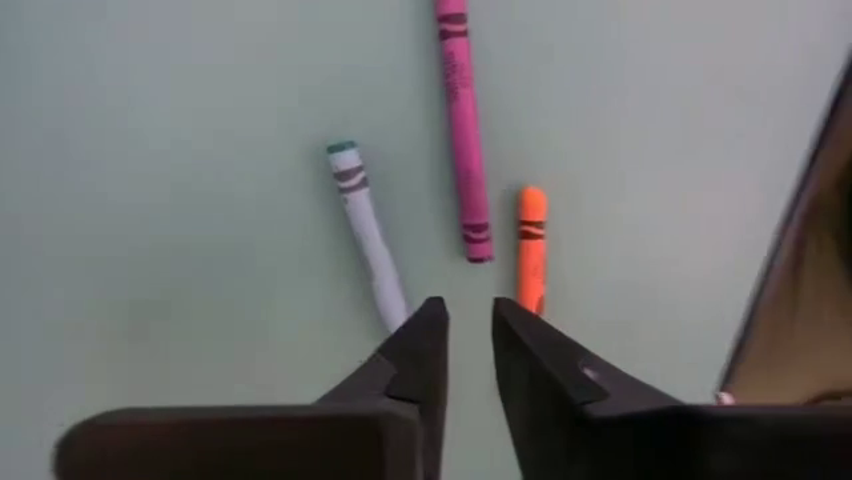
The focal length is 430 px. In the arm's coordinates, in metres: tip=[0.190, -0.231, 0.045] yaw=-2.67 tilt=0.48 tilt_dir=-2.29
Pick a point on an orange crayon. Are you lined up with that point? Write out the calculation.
Orange crayon: pixel (534, 199)
Where the gripper would land: (432, 296)
Offset right in the picture ≈ 0.030 m
Offset up in the picture ≈ 0.028 m
Picture right, in the arm's axes = (cos(yaw), sin(yaw)) = (cos(-2.67), sin(-2.67)) = (-0.891, -0.454)
Picture up, in the arm's axes = (-sin(yaw), cos(yaw)) = (0.454, -0.891)
Move = offset right × picture right + offset up × picture up = 0.030 × (-0.891, -0.454) + 0.028 × (0.454, -0.891) = (-0.014, -0.039) m
Target = tip + move = (0.190, -0.231) + (-0.014, -0.039) = (0.176, -0.270) m
Length of the move = √((-0.014)² + (-0.039)²) = 0.041 m
Lined up (within 0.02 m)? 0.041 ≥ 0.02, so no
